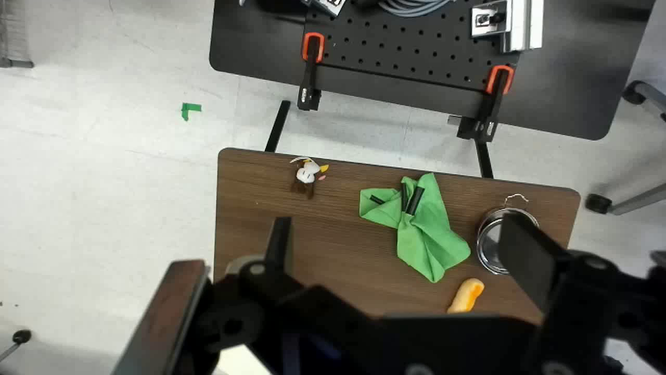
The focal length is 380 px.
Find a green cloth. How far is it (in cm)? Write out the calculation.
Pixel: (433, 249)
Edges: (393, 189), (438, 279)
Size in pixels = √((438 - 393)² + (279 - 189)²) = 101 px
Actual size ≈ 17.7 cm
Depth = focal length × actual size / size in pixels = 380 × 17.7 / 101 = 66.6 cm
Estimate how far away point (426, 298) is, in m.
0.71
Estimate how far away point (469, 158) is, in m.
1.36
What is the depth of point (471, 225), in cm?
67.3
